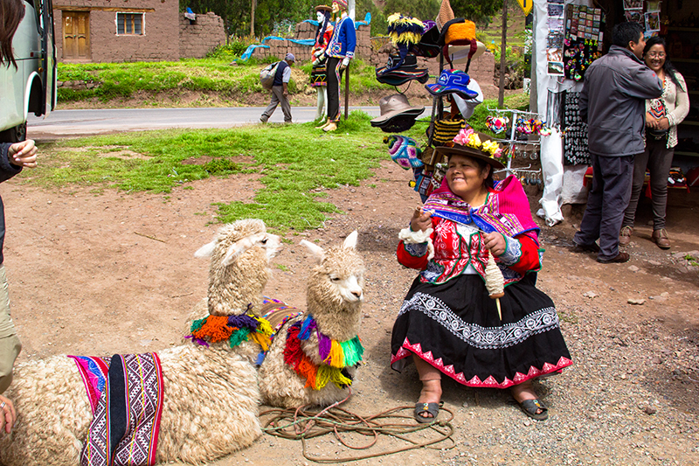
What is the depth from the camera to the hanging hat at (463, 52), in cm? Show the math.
Edges: (448, 55), (485, 50)
Real size across the line of sight: about 33.0 cm
Size in the image = sqrt((485 - 448)^2 + (55 - 50)^2) = 37 px
Focal length: about 560 px
Distance = focal length * real size / size in the image = 560 * 33.0 / 37 = 499.5 cm
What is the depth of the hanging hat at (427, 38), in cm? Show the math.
Edges: (425, 20), (425, 57)
Real size across the line of sight: about 33.5 cm
Size in the image = 57 - 20 = 37 px
Distance = focal length * real size / size in the image = 560 * 33.5 / 37 = 507.0 cm
